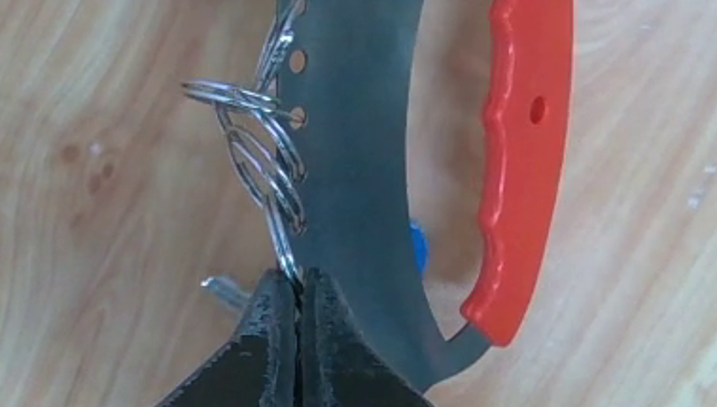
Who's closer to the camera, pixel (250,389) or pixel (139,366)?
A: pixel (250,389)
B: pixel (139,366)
A
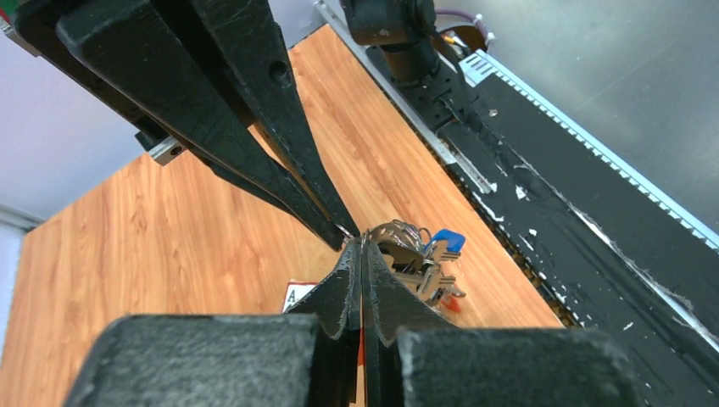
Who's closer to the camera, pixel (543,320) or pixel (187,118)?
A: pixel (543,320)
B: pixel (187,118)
B
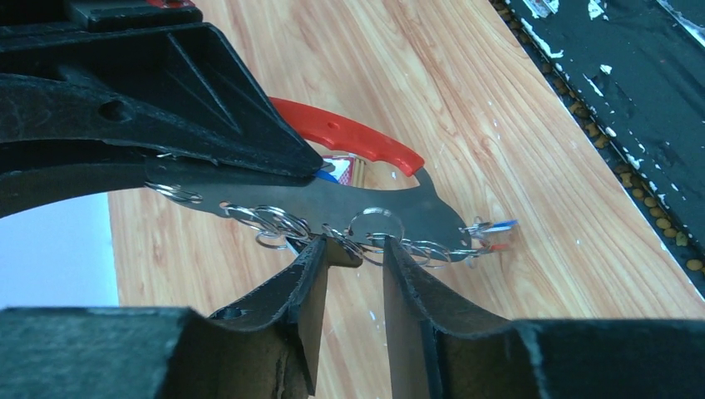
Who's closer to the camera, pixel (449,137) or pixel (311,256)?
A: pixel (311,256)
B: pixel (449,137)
A
